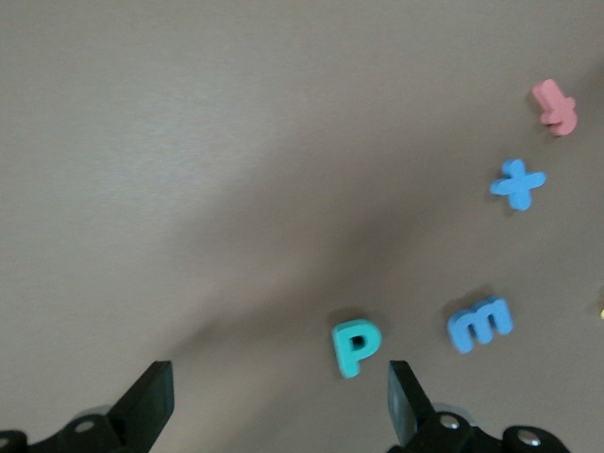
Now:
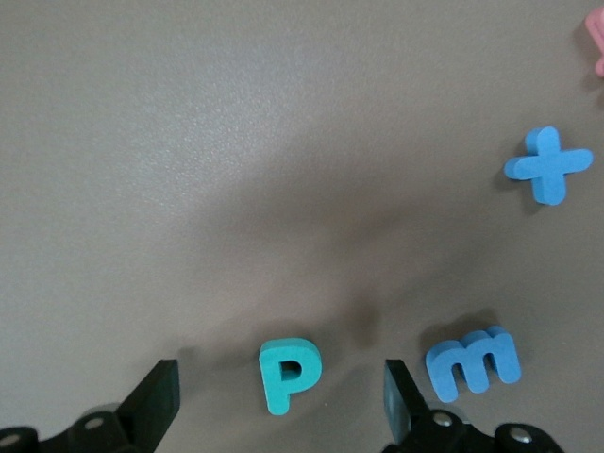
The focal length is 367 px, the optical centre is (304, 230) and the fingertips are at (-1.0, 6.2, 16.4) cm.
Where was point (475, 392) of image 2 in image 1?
[483, 342]
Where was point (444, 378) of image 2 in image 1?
[462, 336]
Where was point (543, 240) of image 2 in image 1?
[518, 233]
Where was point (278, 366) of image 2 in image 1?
[348, 341]
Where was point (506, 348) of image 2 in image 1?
[502, 309]
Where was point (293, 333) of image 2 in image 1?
[356, 316]
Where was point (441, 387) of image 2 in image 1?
[460, 342]
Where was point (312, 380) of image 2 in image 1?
[374, 348]
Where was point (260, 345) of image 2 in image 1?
[332, 328]
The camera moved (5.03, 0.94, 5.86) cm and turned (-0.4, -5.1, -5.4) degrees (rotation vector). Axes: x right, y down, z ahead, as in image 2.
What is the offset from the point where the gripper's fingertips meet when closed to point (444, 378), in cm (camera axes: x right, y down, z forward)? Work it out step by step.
Same point in image 1: (462, 336)
Lens distortion: small
Without the rotation = (462, 336) rotated by (0.4, 5.1, 5.4) degrees = (491, 354)
Parallax in x = 491 − 444 = 47 px
Pixels from centre = 491 − 304 = 187 px
Depth = (focal length × move right − pixels from centre × move ahead) / parallax = (367 × 5.03 − 187 × 5.86) / 47 = (1846.01 − 1095.82) / 47 = 750.19 / 47 = 16.0 cm
Right of the camera = (x − centre x) × depth / focal length = (444 − 304) × 16.0 / 367 = 6.1 cm
Down from the camera = (y − centre y) × depth / focal length = (378 − 230) × 16.0 / 367 = 6.5 cm
Offset = (right, down, depth) − fingertips = (6.1, 6.5, 16.0) − (-1.0, 6.2, 16.4) = (7.1, 0.3, -0.4) cm
Between the fingers? no
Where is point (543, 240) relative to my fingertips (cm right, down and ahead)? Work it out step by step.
Same point in image 1: (518, 233)
Lens distortion: small, but the shift is too small to rely on once the turn is undone
Depth ≈ 15.1 cm
Right of the camera = (x − centre x) × depth / focal length = (543 − 304) × 15.1 / 367 = 9.8 cm
Down from the camera = (y − centre y) × depth / focal length = (240 − 230) × 15.1 / 367 = 0.4 cm
Offset = (right, down, depth) − fingertips = (9.8, 0.4, 15.1) − (-1.0, 6.2, 16.4) = (10.8, -5.8, -1.3) cm
Between the fingers? no
